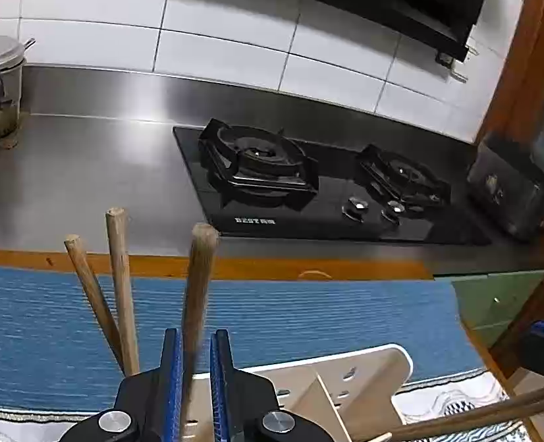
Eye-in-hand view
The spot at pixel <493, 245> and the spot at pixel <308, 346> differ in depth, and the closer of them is the spot at pixel <308, 346>.
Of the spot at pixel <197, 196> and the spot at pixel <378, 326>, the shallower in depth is the spot at pixel <378, 326>.
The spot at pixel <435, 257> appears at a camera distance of 81.3 centimeters.
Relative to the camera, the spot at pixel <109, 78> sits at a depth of 83.5 centimeters.
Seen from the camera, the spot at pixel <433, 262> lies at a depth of 79.0 centimeters.
